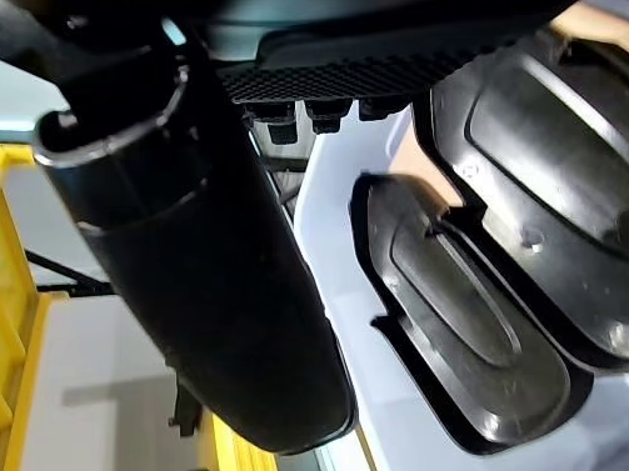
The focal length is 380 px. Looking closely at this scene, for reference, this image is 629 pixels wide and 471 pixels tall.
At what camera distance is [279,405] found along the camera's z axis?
3.38 inches

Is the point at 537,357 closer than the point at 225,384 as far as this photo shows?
No

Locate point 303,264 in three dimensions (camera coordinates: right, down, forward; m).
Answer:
(-0.002, 0.006, 0.074)

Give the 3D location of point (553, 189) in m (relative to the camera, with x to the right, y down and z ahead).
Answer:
(0.160, -0.031, 0.265)

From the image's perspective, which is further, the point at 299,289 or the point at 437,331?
the point at 437,331

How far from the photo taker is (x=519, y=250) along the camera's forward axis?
29.2 cm

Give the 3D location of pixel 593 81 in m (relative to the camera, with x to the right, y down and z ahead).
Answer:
(0.170, -0.094, 0.242)

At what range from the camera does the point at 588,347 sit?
0.835 ft

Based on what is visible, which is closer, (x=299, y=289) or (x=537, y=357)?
(x=299, y=289)

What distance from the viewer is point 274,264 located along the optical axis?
66mm

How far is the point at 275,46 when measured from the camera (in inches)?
2.16

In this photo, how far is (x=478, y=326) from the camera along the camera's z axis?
0.314 m

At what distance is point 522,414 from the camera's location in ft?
0.917

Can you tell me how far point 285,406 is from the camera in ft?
0.283

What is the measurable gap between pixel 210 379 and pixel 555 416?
0.272 meters

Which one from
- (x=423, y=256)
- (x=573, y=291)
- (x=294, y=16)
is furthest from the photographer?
(x=423, y=256)

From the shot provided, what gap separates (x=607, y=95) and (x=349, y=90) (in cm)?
23.8

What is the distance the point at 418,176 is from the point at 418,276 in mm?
105

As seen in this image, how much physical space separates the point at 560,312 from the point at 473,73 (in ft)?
0.636

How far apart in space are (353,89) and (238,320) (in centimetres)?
5.0

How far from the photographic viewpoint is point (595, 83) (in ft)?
0.791

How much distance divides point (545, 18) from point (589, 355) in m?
0.265

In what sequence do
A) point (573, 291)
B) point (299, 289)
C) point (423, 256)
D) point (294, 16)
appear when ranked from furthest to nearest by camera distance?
1. point (423, 256)
2. point (573, 291)
3. point (299, 289)
4. point (294, 16)
